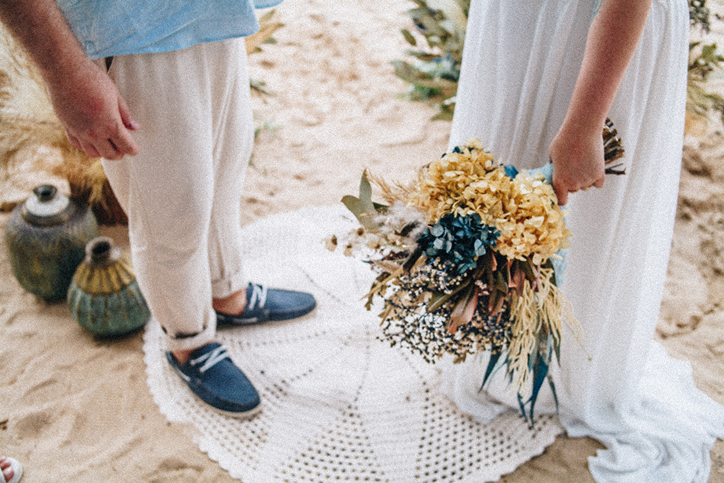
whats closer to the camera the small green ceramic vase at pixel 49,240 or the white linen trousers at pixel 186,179 the white linen trousers
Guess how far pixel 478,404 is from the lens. 1.85 metres
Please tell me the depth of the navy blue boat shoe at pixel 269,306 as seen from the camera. 2.08 metres
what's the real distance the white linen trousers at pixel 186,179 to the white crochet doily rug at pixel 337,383 0.73 metres
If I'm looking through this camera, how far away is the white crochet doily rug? 1.93 metres
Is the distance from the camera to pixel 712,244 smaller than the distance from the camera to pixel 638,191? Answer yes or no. no
